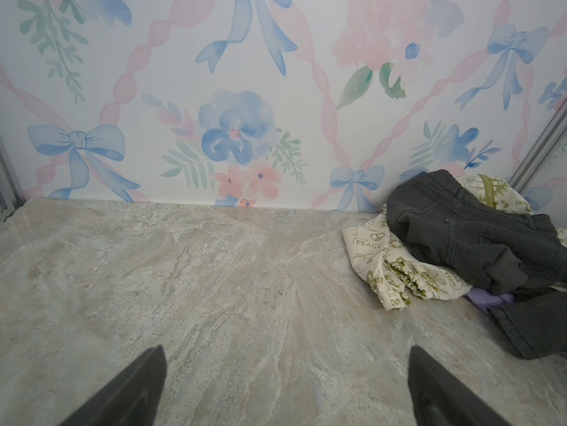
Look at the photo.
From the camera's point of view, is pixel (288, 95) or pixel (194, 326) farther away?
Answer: Pixel (288, 95).
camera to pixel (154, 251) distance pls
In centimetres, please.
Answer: 39.6 centimetres.
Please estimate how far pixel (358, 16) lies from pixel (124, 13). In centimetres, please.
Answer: 37.8 centimetres.
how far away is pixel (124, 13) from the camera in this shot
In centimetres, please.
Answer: 37.5 centimetres.
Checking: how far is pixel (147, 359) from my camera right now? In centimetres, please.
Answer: 8.4 centimetres.
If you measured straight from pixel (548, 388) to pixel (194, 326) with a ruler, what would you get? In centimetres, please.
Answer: 47.7 centimetres.
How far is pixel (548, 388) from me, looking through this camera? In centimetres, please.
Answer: 33.1 centimetres.
